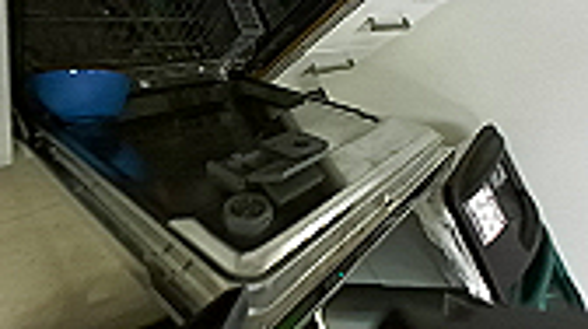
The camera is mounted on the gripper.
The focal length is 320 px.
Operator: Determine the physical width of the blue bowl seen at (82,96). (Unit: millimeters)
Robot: 90
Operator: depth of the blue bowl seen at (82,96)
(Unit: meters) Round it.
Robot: 0.59
